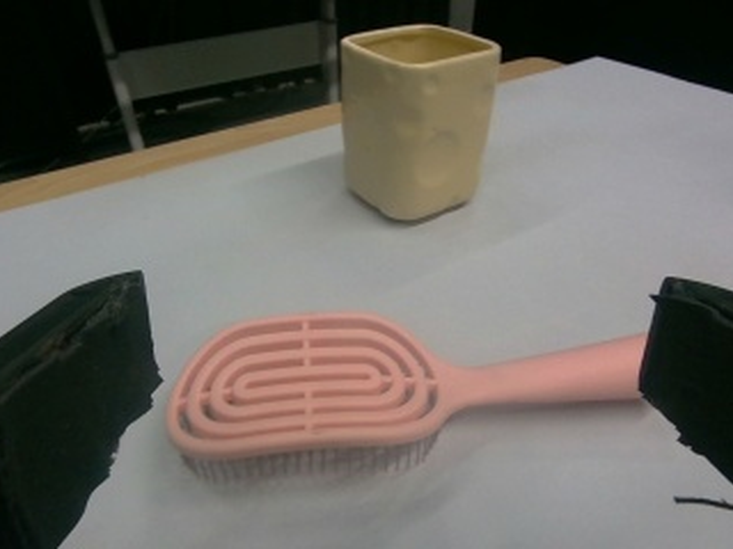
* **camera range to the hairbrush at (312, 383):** 204 millimeters
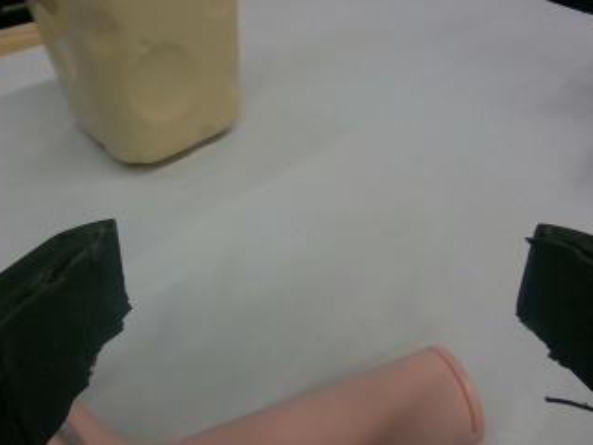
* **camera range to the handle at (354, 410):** 119 millimeters
